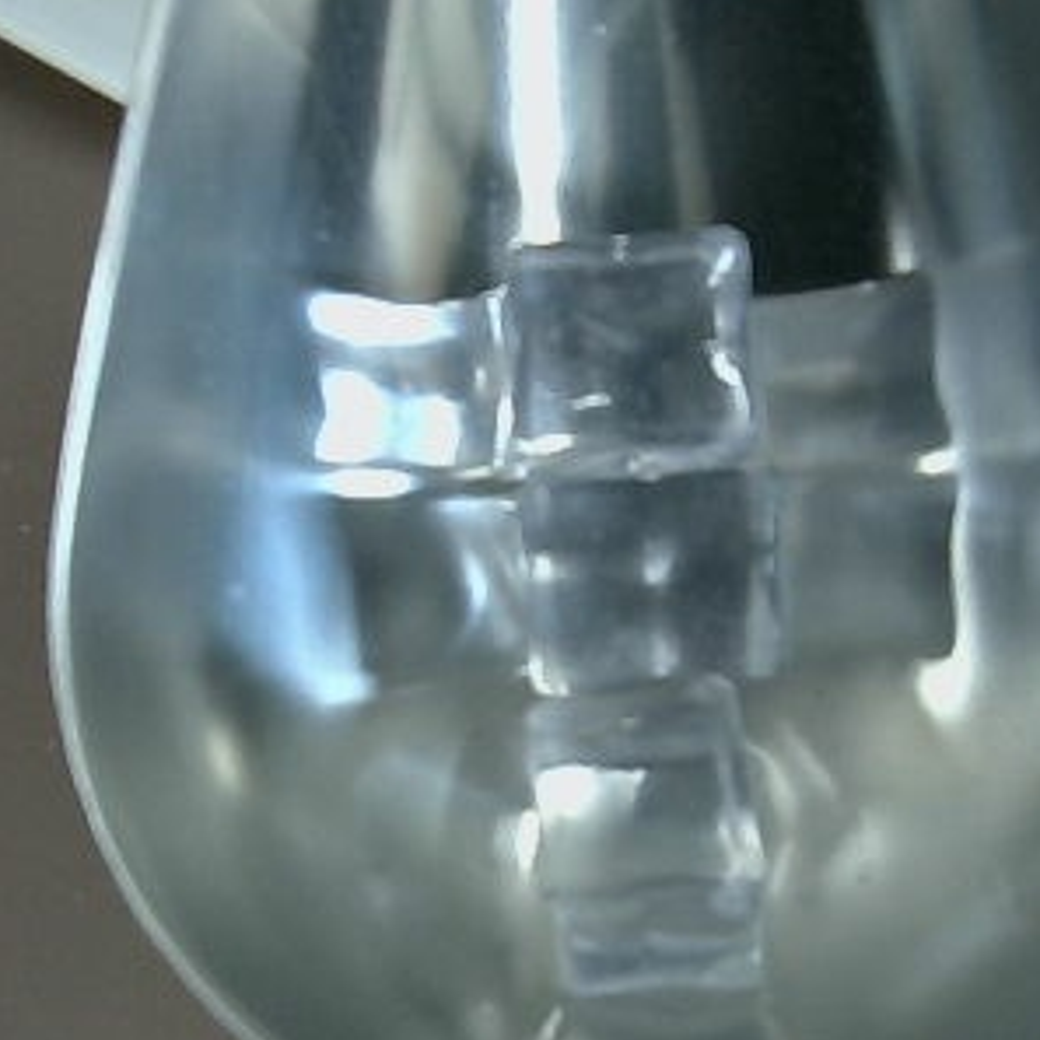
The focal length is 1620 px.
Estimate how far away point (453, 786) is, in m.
0.138
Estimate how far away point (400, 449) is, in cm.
14.2
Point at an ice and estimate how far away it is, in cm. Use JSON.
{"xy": [649, 842], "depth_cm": 13.2}
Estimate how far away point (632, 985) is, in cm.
13.0
